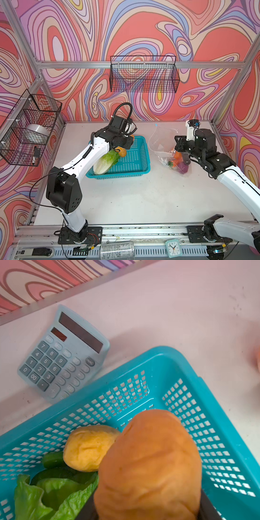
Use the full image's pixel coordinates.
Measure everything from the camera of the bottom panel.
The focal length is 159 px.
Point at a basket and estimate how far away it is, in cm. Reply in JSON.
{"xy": [163, 353], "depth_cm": 20.5}
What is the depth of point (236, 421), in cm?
30.3
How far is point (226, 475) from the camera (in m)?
0.237
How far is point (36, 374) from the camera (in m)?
0.286
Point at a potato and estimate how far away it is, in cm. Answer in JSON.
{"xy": [149, 476], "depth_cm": 6.6}
